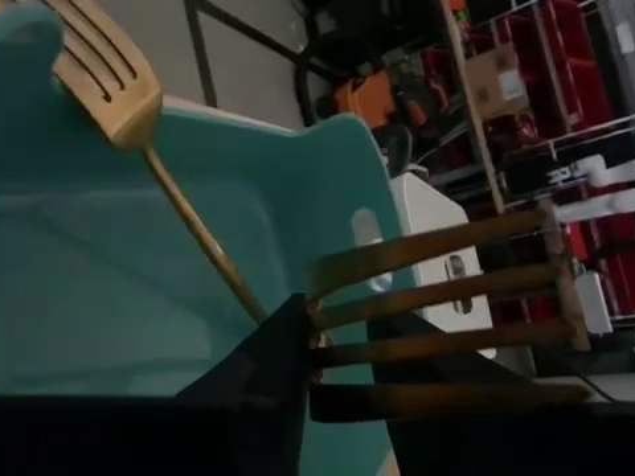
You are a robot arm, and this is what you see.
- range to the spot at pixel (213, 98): 162 cm
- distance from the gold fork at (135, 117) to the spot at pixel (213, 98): 161 cm
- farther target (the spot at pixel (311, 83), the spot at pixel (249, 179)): the spot at pixel (311, 83)
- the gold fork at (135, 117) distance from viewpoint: 13 cm
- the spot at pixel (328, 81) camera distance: 260 cm
